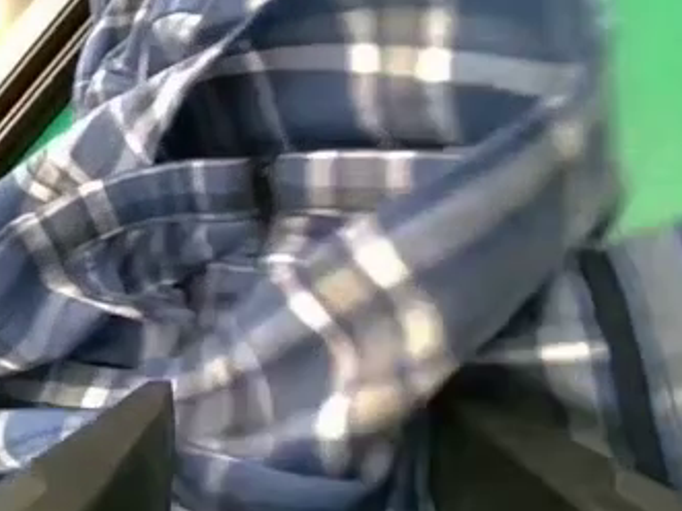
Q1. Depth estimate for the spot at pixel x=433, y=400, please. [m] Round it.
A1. 0.11 metres

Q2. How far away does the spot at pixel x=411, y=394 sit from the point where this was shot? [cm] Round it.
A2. 10 centimetres

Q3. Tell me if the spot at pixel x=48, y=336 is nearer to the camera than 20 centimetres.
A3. yes

